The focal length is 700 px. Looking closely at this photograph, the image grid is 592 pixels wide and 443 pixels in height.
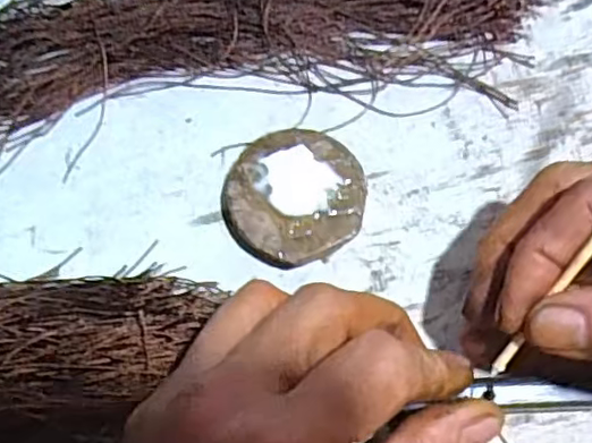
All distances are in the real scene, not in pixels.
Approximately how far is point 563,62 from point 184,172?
151mm

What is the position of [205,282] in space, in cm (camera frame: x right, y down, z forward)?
(-3.1, 2.1, 24.0)

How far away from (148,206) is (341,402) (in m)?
0.115

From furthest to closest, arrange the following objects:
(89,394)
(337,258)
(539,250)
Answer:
1. (337,258)
2. (89,394)
3. (539,250)

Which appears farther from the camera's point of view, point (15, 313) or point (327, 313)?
point (15, 313)

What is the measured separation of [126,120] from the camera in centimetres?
26.8

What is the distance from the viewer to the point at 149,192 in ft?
0.839

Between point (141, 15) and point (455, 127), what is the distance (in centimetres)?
13.2

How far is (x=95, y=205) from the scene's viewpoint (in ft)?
0.838

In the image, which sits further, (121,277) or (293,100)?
(293,100)

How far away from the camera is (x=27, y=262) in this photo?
0.248 m

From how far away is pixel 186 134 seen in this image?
0.869 feet

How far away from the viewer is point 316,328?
197 mm

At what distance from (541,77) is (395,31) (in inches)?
2.30

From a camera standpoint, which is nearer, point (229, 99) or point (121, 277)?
point (121, 277)

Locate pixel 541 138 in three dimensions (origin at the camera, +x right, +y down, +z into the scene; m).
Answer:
(0.091, -0.031, 0.260)

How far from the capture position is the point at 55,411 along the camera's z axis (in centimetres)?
22.2

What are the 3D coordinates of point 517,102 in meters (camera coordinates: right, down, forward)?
(0.083, -0.045, 0.265)

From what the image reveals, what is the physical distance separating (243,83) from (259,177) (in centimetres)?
4.7

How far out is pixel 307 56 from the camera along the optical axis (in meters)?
0.273

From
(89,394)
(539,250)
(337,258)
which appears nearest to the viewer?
(539,250)

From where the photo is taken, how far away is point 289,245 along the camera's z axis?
237 mm
